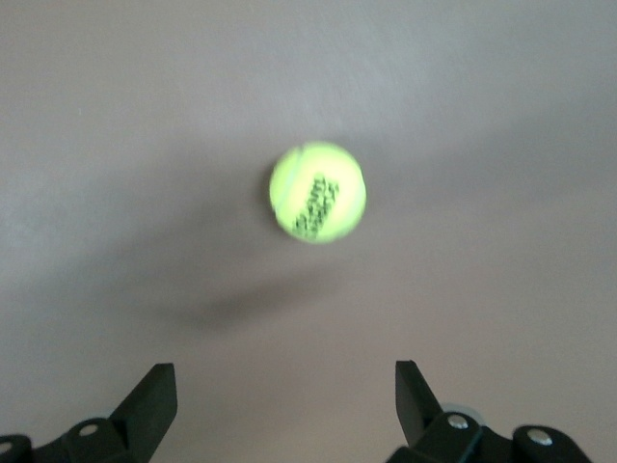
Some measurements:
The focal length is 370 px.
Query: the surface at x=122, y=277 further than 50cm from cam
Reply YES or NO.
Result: NO.
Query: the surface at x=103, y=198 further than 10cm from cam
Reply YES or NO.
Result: YES.
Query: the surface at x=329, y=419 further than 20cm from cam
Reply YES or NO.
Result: YES.
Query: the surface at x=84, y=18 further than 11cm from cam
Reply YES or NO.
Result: YES.
